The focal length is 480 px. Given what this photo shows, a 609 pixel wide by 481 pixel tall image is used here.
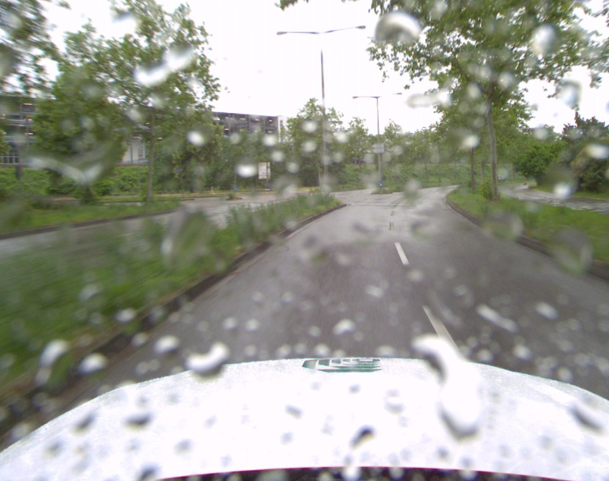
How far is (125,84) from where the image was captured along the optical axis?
22934 mm

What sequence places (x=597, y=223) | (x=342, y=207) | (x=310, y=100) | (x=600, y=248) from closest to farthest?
(x=600, y=248), (x=597, y=223), (x=342, y=207), (x=310, y=100)

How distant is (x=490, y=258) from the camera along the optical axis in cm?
920

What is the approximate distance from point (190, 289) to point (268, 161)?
2370 inches

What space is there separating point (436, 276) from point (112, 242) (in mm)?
4862

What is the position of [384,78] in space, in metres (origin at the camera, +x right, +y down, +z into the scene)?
(4.06, -7.99, 22.85)

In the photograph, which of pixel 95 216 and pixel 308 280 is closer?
pixel 308 280

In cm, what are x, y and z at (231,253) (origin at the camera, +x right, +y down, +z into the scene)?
(-124, 19, 848)

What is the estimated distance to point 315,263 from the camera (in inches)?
363

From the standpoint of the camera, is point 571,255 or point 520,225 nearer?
point 571,255

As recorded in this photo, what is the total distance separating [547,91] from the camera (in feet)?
62.0

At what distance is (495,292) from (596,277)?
7.33 ft

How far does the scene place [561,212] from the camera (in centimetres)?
1522

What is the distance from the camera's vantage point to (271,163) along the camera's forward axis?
223 ft

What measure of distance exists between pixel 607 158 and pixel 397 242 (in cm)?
2125

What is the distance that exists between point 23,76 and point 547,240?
1634 cm

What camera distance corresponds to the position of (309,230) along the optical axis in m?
15.0

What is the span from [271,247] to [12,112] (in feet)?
39.0

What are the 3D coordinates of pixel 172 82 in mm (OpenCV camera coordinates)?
(-7130, -8513, 25570)

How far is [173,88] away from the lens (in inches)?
1032

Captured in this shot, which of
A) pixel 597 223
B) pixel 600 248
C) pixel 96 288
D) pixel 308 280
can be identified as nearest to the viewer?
pixel 96 288

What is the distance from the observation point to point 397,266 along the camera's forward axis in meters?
8.54

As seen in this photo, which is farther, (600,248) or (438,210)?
(438,210)
